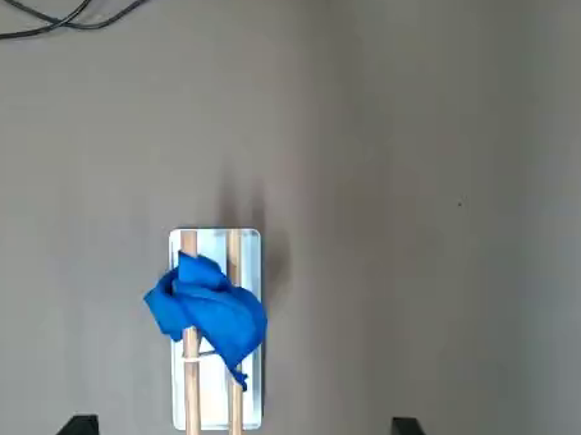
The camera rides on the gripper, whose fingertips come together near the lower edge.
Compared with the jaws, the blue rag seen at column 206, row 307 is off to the left.
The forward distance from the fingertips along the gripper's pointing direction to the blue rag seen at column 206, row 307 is 29 centimeters.
